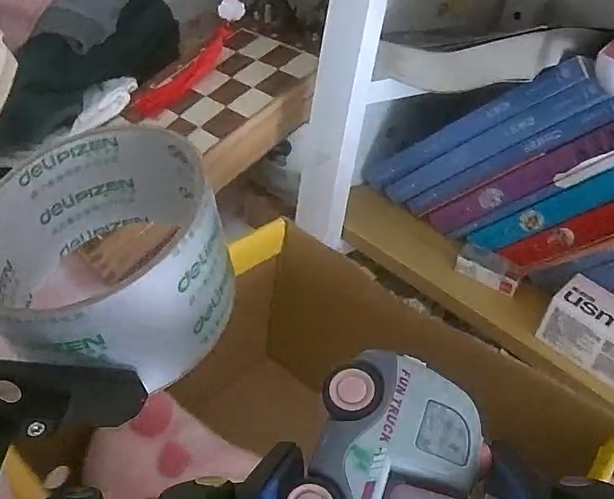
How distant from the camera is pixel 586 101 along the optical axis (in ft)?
1.320

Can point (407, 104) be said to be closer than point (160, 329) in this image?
No

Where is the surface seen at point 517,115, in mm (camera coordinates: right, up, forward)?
(161, 107, 446)

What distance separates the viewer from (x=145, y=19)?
2.055 feet

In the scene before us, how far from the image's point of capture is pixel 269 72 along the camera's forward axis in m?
0.533

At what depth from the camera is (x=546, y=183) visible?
0.441m

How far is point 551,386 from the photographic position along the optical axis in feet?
0.924

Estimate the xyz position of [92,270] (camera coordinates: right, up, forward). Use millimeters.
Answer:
(-172, -14, 464)

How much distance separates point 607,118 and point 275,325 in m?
0.280

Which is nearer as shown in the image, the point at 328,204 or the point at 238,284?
the point at 238,284

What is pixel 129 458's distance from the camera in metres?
0.274

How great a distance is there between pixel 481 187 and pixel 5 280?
0.393 metres

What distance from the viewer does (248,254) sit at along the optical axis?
1.161ft

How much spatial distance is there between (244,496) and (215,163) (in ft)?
1.358

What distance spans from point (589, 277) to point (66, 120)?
48.8 cm

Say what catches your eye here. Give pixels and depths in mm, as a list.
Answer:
- toy truck (390, 461): 114 mm
- chessboard (248, 79): 532 mm
- open cardboard box (281, 331): 409 mm

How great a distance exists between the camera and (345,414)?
12.0 cm

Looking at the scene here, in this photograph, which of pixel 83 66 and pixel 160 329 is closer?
pixel 160 329
